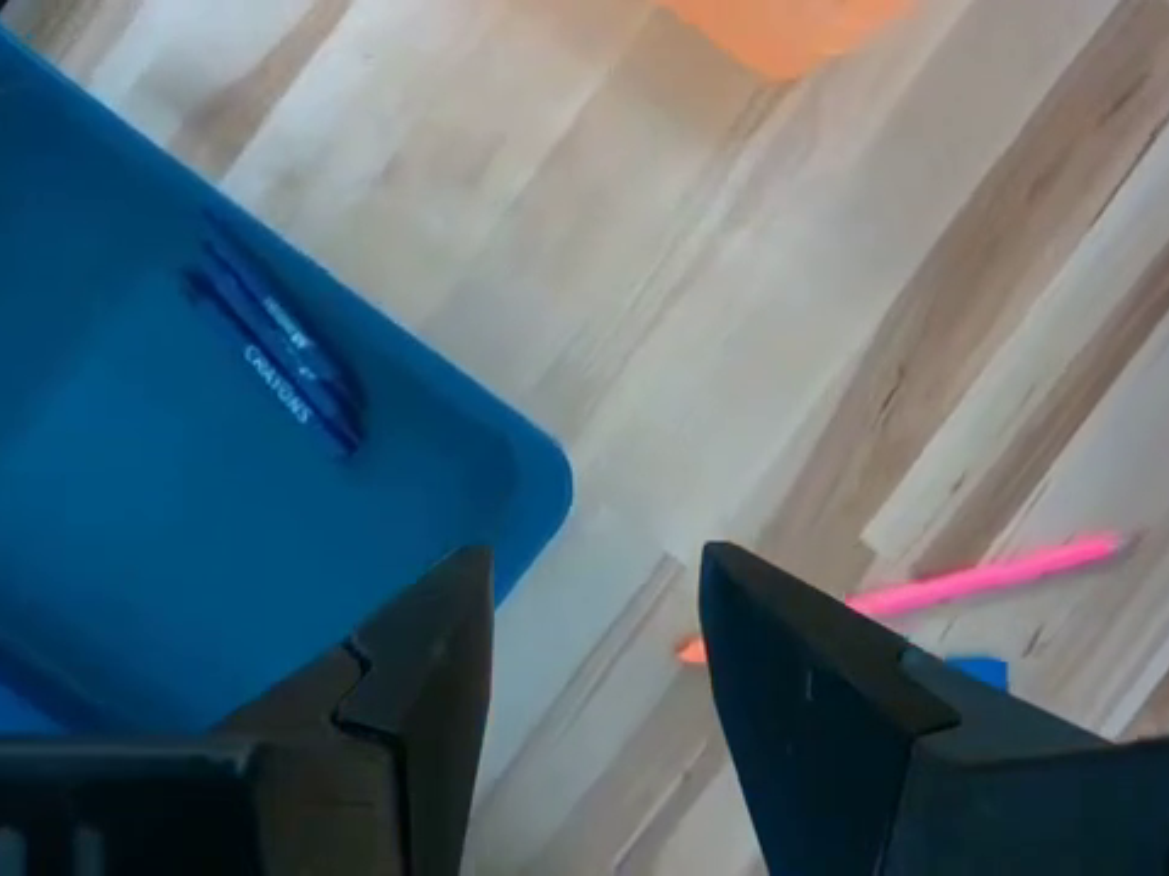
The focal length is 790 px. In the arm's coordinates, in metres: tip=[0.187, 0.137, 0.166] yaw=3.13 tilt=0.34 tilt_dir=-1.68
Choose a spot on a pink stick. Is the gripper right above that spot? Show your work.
Pink stick: at (1002, 575)
Going straight down, the gripper lands at: (560, 505)
Error right in the image ≈ 0.175 m
Error up in the image ≈ -0.033 m
Image right, in the arm's axes = (cos(yaw), sin(yaw)) = (cos(3.13), sin(3.13)) = (-1.000, 0.012)
Image up, in the arm's axes = (-sin(yaw), cos(yaw)) = (-0.012, -1.000)
Move = error right · image right + error up · image up = 0.175 · (-1.000, 0.012) + (-0.033) · (-0.012, -1.000) = (-0.175, 0.035) m
New position = tip + move = (0.187, 0.137) + (-0.175, 0.035) = (0.012, 0.172) m
Distance to move = √((-0.175)² + 0.035²) = 0.178 m
Lined up (within 0.02 m)? 0.178 ≥ 0.02, so no
